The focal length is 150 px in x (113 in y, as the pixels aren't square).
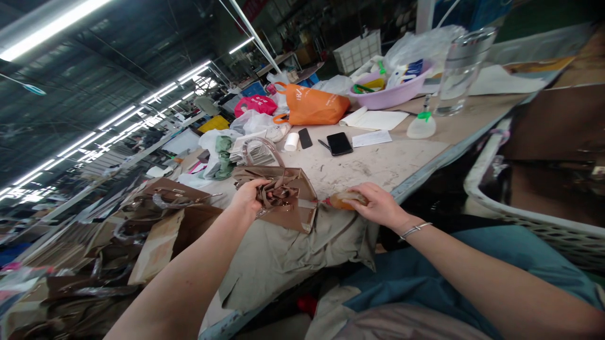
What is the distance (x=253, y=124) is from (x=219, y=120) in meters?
3.71

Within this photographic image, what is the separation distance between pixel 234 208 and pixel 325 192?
11.19 inches

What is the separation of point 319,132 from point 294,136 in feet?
0.44

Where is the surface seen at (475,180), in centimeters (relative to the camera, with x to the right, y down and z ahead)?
(42.5, 1.9, 34.9)

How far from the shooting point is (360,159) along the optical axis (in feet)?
1.63

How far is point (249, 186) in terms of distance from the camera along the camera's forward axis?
0.31 meters

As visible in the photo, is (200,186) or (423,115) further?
(200,186)

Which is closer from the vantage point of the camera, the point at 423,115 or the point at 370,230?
the point at 370,230

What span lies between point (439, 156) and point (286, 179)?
0.41 m

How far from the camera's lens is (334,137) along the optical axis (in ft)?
2.05

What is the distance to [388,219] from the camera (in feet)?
0.88

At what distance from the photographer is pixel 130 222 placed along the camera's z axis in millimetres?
572

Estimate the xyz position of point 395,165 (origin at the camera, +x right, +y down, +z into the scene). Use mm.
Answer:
(281, -33, 423)

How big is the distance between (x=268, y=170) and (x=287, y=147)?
35.6 centimetres

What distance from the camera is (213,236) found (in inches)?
9.46

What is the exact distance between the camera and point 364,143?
53.4 centimetres

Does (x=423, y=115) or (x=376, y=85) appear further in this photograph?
(x=376, y=85)

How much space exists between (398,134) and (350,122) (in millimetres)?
228

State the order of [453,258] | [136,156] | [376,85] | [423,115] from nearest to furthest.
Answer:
[453,258] → [423,115] → [376,85] → [136,156]

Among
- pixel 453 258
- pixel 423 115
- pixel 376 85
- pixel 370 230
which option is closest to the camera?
pixel 453 258

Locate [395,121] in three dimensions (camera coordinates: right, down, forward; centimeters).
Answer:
(35.5, -25.6, 53.2)

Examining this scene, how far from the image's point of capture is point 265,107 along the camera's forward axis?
112.1cm

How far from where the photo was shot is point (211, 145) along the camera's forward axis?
726mm
